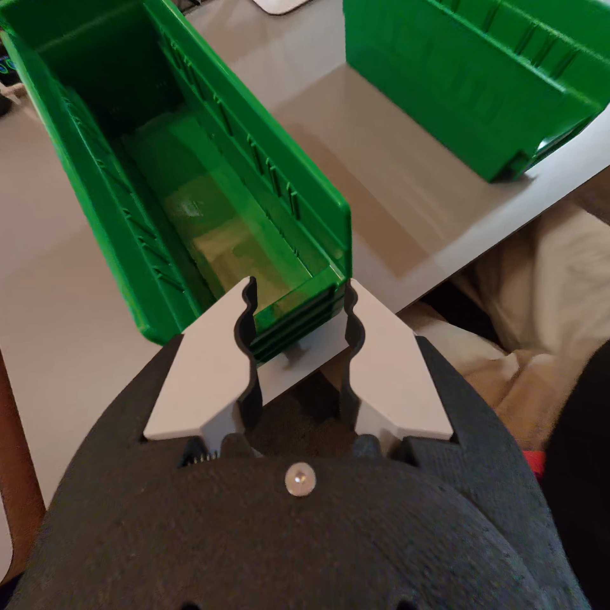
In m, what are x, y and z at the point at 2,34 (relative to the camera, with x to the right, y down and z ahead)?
(-0.210, -0.188, 0.178)

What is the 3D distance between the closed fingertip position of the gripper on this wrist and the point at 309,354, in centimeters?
12.1

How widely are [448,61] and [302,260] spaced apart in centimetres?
24.6

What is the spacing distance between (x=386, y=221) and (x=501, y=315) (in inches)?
10.80

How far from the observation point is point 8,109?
38.5cm

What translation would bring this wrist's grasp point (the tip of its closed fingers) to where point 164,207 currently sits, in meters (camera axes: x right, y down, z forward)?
(-0.137, -0.081, 0.097)

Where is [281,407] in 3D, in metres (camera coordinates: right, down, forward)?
(-0.088, 0.384, 0.956)

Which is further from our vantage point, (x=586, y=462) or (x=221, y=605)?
(x=586, y=462)

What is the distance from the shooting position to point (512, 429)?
0.286 metres

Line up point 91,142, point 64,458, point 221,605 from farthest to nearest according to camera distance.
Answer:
1. point 64,458
2. point 91,142
3. point 221,605

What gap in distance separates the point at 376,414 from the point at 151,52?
351mm

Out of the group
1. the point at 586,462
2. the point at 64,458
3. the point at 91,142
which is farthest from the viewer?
the point at 64,458

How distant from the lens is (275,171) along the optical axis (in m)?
0.157

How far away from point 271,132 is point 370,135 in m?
0.246

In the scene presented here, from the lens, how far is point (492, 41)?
0.209 metres

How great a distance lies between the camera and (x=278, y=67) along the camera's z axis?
1.209 feet

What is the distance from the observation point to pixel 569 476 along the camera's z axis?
0.231 m

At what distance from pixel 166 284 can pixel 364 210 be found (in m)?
0.230

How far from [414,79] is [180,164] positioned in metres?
0.274

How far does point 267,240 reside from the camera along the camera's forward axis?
22.8cm

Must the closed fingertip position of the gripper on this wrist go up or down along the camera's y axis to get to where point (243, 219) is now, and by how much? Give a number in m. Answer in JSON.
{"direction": "up", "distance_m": 0.065}

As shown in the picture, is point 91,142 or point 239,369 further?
point 91,142

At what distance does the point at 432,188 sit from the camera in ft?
0.968

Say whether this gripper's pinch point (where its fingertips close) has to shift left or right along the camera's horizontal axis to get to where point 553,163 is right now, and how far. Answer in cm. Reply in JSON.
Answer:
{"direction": "right", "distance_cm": 28.2}

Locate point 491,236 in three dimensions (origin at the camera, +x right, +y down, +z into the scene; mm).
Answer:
(199, -73, 273)

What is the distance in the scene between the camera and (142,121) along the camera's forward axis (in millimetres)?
276

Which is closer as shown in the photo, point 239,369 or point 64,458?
point 239,369
